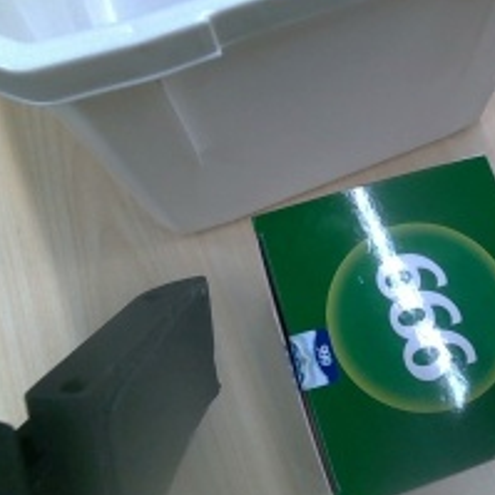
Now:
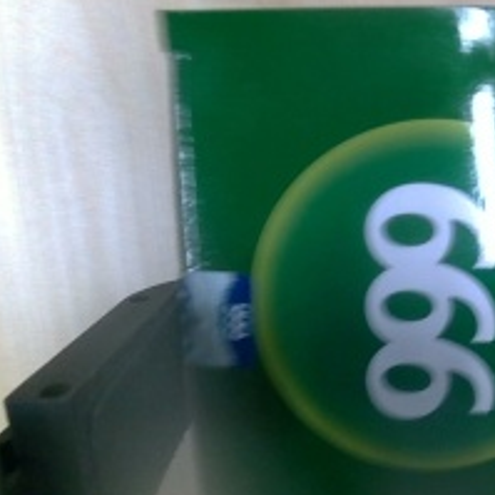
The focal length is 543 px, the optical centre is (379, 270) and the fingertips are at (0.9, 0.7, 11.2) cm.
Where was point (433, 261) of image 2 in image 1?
[416, 290]
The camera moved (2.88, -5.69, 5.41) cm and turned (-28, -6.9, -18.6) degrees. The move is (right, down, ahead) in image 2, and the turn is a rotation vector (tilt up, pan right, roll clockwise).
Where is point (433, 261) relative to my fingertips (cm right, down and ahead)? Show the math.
In image 1: (416, 290)
Lens distortion: small
Corrected for the turn = (416, 290) rotated by (28, 6.9, 18.6) degrees = (528, 34)
Parallax in y = 34 - 261 = -227 px
Pixels from centre = 34 - 270 = -236 px
Depth = (focal length * move down - pixels from centre * move ahead) / parallax = (543 * (-5.69) - (-236) * 5.41) / (-227) = (-3089.67 - (-1276.76)) / (-227) = -1812.91 / (-227) = 8.0 cm
Right of the camera = (x - centre x) * depth / focal length = (433 - 379) * 8.0 / 543 = 0.8 cm
Down from the camera = (y - centre y) * depth / focal length = (261 - 270) * 8.0 / 543 = -0.1 cm
Offset = (right, down, depth) - fingertips = (0.8, -0.1, 8.0) - (0.9, 0.7, 11.2) = (-0.1, -0.8, -3.2) cm
If I closed now, would that point be between the fingertips? maybe
